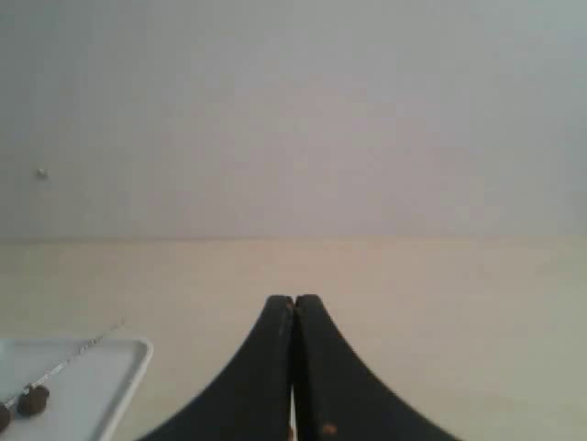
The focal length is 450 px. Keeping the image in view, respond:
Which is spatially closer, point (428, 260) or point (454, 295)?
point (454, 295)

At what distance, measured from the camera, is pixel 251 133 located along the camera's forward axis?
0.68 m

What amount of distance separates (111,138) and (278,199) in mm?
272

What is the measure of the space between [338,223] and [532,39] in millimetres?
373

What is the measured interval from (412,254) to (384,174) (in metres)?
0.13

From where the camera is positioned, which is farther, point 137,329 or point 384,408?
point 137,329

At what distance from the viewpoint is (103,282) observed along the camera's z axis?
629 millimetres

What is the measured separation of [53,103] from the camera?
68.0 centimetres

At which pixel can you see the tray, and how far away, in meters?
(119, 381), 0.444 meters

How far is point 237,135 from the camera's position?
68.2cm

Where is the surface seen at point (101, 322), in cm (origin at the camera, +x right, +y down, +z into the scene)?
(-22.6, 14.2, 54.1)

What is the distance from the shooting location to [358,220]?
2.376ft

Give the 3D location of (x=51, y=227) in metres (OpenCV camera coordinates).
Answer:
(-0.398, 0.041, 0.756)

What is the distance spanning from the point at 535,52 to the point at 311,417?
68.4 cm

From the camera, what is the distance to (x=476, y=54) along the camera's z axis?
24.68 inches

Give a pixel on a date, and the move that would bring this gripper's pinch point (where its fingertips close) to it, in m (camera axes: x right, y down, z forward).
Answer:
(34,400), offset (-0.234, 0.144, 0.291)

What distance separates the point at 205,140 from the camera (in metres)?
0.69

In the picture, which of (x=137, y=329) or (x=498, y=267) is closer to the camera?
(x=137, y=329)

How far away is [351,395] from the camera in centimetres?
7.3
